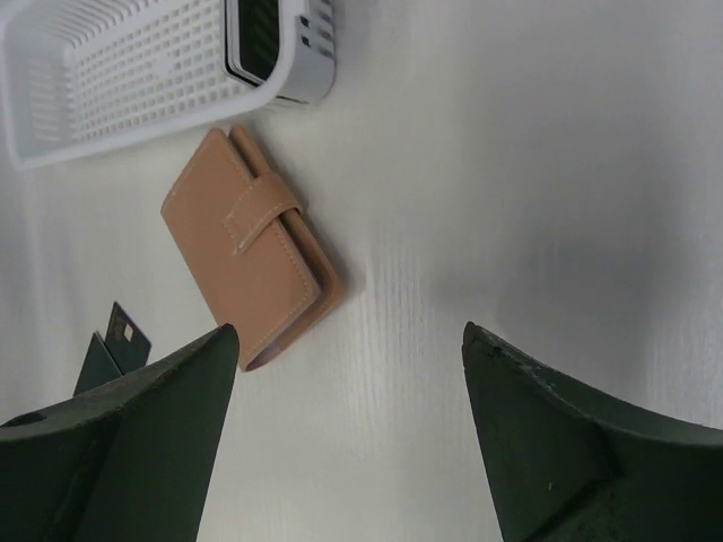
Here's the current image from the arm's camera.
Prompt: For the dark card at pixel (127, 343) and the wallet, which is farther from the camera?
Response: Probably the dark card.

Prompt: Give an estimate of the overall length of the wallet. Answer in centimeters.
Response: Roughly 10.8 centimeters.

